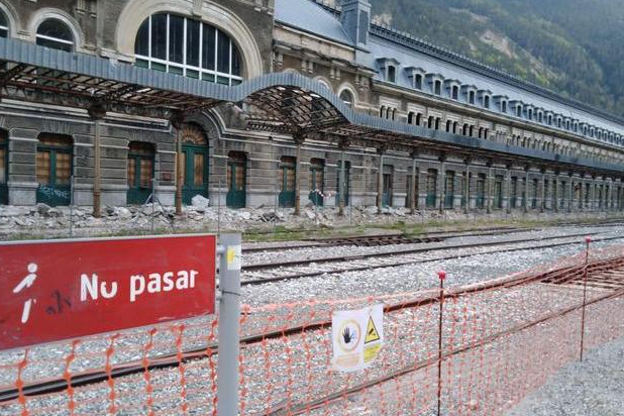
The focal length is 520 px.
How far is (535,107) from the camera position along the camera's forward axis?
6636 centimetres

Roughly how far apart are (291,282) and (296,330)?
159 inches

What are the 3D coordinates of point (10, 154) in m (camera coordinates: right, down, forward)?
(-13.20, -2.32, 22.56)

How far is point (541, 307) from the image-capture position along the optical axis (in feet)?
32.4

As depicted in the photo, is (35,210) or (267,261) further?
(35,210)

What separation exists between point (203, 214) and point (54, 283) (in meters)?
24.5

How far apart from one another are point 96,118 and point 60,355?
1567cm

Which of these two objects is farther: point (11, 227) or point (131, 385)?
point (11, 227)

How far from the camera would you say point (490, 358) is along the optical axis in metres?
6.97

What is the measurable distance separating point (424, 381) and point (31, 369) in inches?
177

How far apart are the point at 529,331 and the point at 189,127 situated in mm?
23913

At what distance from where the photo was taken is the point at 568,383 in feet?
20.8

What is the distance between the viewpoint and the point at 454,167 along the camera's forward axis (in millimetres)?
49850

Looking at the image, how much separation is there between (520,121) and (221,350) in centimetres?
6454

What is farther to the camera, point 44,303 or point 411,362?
point 411,362

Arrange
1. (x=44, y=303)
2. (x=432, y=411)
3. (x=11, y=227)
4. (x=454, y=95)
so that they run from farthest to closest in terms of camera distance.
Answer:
(x=454, y=95) → (x=11, y=227) → (x=432, y=411) → (x=44, y=303)

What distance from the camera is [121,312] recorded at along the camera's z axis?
220cm

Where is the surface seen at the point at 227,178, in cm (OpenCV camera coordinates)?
(-504, -177, 3101)

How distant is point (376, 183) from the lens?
4230cm

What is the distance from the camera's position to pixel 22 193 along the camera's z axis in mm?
22922

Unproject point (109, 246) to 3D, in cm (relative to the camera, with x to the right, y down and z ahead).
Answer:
(-85, 16, 218)

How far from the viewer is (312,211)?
32011 mm

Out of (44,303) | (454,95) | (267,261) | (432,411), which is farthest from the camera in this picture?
(454,95)
